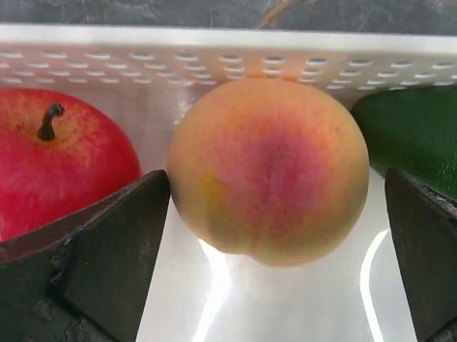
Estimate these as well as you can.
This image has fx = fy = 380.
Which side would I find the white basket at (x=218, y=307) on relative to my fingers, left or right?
left
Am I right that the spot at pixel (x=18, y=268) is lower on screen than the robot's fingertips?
yes
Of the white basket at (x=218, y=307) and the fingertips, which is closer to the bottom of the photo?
the white basket at (x=218, y=307)
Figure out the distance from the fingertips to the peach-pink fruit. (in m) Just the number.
0.022
